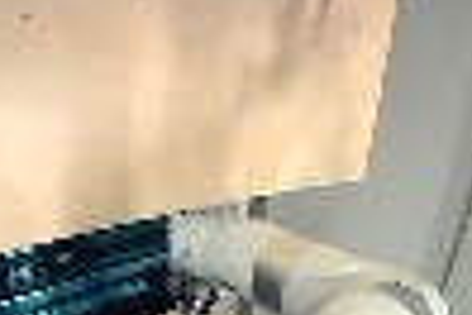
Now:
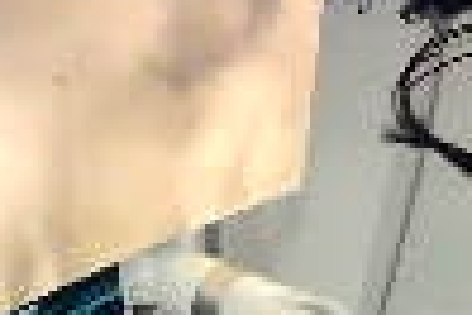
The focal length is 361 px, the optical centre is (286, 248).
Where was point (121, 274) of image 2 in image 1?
[171, 235]
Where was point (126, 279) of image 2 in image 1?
[176, 242]
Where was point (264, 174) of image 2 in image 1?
[326, 156]
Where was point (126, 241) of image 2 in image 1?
[179, 195]
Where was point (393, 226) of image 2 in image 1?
[444, 239]
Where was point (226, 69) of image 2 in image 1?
[300, 32]
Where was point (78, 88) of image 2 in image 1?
[152, 10]
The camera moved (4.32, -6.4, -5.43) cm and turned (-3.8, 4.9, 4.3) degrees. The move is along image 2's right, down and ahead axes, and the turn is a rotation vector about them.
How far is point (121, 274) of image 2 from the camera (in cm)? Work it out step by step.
Same point in image 1: (171, 235)
Lens distortion: too large to triangulate
Depth by eye ~ 46.9 cm
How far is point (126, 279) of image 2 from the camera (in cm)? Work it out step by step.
Same point in image 1: (176, 242)
Lens distortion: too large to triangulate
Depth by eye ~ 47.1 cm
